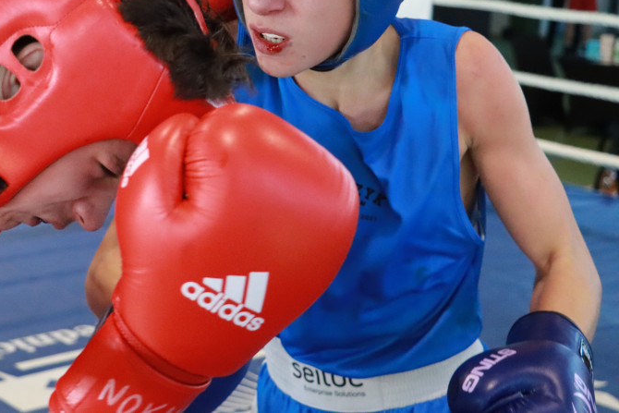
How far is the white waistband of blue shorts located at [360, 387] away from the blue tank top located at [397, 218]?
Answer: 0.21 metres.
